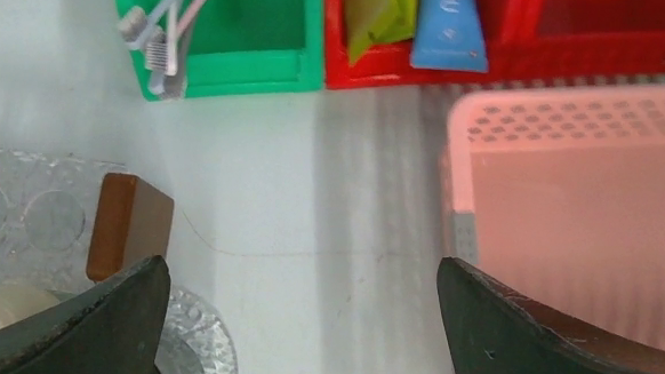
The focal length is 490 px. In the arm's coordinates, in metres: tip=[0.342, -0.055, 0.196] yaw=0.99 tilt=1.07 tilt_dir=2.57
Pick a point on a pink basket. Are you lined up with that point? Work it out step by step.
Pink basket: at (614, 183)
Spot straight below the gripper: (308, 292)
Error right in the image ≈ 0.213 m
Error up in the image ≈ 0.073 m
Image right, in the arm's axes = (cos(yaw), sin(yaw)) = (cos(0.99), sin(0.99)) = (0.549, 0.836)
Image up, in the arm's axes = (-sin(yaw), cos(yaw)) = (-0.836, 0.549)
Move = error right · image right + error up · image up = 0.213 · (0.549, 0.836) + 0.073 · (-0.836, 0.549) = (0.056, 0.218) m
Goal = tip + move = (0.342, -0.055) + (0.056, 0.218) = (0.398, 0.163) m
Length of the move = √(0.056² + 0.218²) = 0.225 m
Lined up (within 0.02 m)? 0.225 ≥ 0.02, so no
